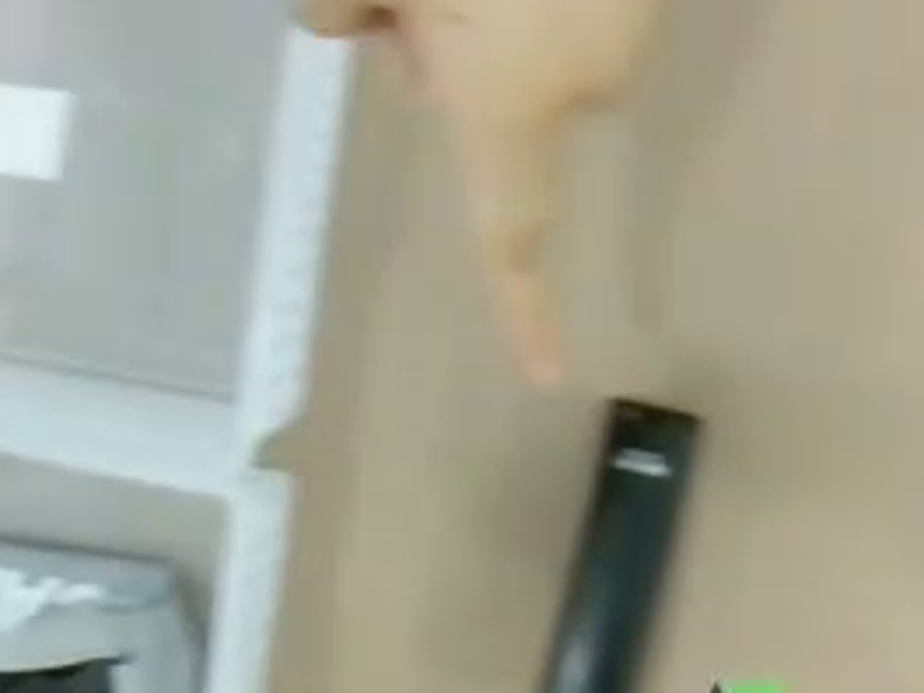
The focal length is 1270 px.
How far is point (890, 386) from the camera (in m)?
0.402
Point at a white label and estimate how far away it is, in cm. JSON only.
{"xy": [12, 127], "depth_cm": 49.1}
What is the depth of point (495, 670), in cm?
45.0
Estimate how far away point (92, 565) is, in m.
0.483
